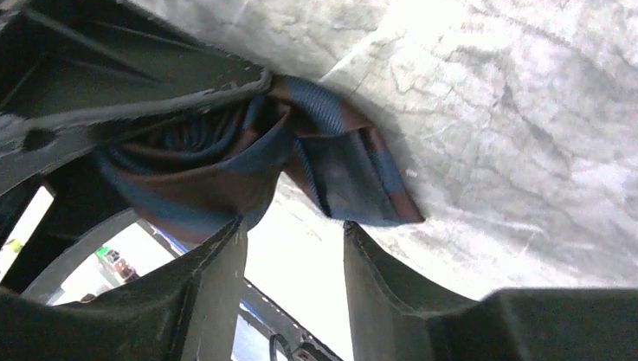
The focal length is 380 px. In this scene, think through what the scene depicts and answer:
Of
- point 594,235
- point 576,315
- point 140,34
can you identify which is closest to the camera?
point 576,315

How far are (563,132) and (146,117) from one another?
125 mm

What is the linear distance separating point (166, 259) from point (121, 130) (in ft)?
1.47

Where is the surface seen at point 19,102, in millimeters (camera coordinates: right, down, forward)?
(-96, -25, 116)

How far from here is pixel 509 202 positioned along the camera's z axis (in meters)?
0.13

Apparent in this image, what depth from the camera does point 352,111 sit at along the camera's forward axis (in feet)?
0.45

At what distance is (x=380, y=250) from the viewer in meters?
0.11

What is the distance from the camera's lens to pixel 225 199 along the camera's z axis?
144 mm

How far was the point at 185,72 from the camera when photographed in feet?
0.44

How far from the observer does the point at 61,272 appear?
0.15 meters

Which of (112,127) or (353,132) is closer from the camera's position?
(112,127)

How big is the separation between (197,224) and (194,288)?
6.8cm

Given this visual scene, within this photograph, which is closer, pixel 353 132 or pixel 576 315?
pixel 576 315

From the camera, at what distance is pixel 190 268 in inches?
3.61

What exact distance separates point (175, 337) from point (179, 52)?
0.351 ft

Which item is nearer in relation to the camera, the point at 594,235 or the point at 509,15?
the point at 509,15

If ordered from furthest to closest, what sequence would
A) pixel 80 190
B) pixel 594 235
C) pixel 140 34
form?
pixel 80 190
pixel 140 34
pixel 594 235

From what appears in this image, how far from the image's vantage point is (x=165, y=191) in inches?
5.30

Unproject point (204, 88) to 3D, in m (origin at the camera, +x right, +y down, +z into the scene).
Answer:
(-0.041, -0.033, 0.133)

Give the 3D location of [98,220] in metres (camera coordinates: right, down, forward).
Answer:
(-0.095, 0.017, 0.157)

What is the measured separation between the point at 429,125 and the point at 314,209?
0.310 feet

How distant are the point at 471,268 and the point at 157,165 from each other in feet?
0.43

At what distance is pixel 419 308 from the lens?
64mm
